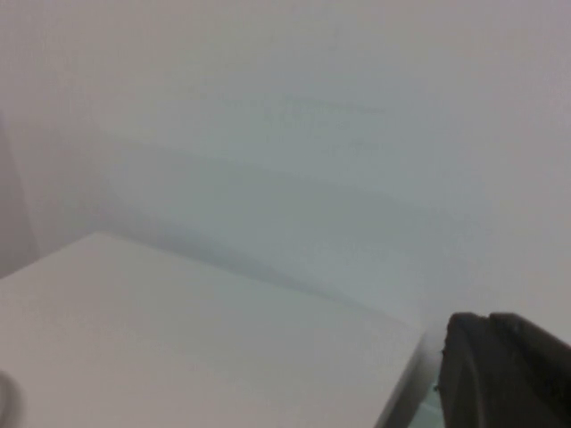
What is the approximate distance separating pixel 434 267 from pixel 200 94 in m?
0.337

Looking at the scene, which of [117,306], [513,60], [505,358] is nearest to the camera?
[505,358]

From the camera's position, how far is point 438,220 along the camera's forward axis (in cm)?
55.6

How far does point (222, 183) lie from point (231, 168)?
26 millimetres

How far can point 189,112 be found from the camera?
667 mm

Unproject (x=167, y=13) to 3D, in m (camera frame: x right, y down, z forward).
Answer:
(-0.129, -0.238, 0.625)

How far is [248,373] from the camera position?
541 mm

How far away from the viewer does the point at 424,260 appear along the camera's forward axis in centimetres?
58.2

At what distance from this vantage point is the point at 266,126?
2.026 feet

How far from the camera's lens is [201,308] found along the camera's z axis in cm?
65.3

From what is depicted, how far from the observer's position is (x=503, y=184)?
50.9cm

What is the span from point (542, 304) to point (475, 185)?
0.450ft

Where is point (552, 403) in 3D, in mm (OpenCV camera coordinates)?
(40, 27, 79)

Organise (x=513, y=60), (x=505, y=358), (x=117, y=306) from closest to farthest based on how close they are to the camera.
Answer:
1. (x=505, y=358)
2. (x=513, y=60)
3. (x=117, y=306)

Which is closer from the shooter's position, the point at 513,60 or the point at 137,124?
the point at 513,60

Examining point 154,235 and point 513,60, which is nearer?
point 513,60

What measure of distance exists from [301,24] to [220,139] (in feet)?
0.575

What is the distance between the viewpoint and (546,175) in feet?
1.596

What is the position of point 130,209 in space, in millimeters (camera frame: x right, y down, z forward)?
(-219, -16, 796)

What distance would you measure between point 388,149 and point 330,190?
86 mm

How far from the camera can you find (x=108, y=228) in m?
0.840

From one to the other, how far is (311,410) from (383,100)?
0.996 feet

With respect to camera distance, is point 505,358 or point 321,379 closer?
point 505,358
